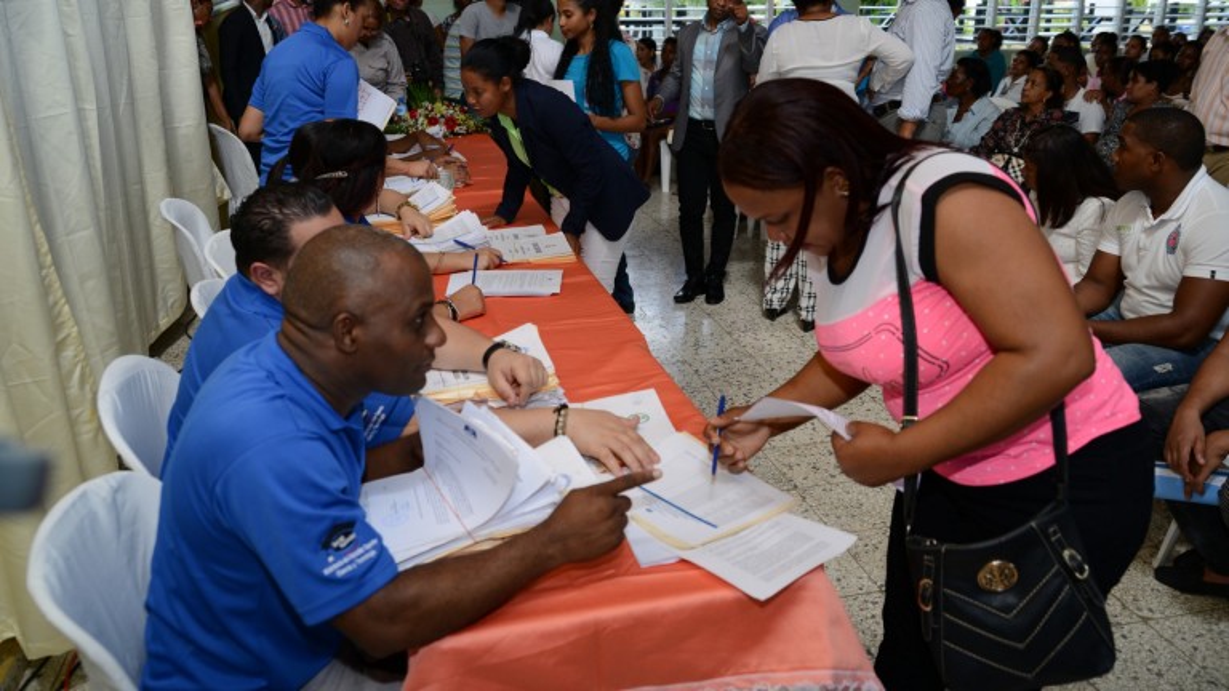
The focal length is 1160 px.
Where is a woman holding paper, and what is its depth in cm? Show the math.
Location: (957, 328)
Edges: (784, 83), (1106, 592)
Span in pixels = √((1106 − 784)² + (592 − 83)²) = 602 px
True span ≈ 93.3 cm
Depth = focal length × true span / span in pixels = 1160 × 93.3 / 602 = 179.8 cm
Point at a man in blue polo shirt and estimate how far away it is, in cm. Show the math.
Location: (300, 495)
Edges: (252, 687), (415, 250)
Span in pixels = √((415 − 252)² + (687 − 250)²) = 466 px
True span ≈ 71.4 cm
Depth = focal length × true span / span in pixels = 1160 × 71.4 / 466 = 177.7 cm
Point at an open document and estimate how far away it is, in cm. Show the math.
Location: (461, 487)
Edges: (372, 523), (538, 456)
Span in pixels = √((538 − 372)² + (523 − 456)²) = 179 px
True span ≈ 29.9 cm
Depth = focal length × true span / span in pixels = 1160 × 29.9 / 179 = 193.8 cm
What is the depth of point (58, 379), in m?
2.956
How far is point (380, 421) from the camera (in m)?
2.266
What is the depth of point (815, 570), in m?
1.881
